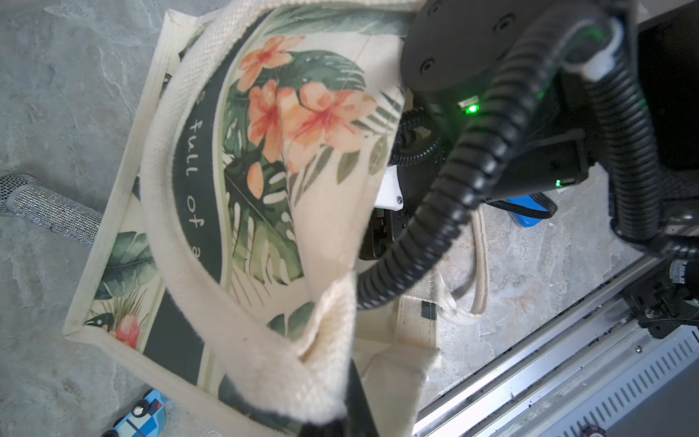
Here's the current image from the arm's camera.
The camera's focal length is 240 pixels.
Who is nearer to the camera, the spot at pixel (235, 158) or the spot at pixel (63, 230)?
the spot at pixel (235, 158)

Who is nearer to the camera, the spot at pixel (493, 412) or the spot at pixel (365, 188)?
the spot at pixel (365, 188)

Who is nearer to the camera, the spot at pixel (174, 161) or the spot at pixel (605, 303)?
the spot at pixel (174, 161)

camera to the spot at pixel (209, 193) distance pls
approximately 5.5 inches

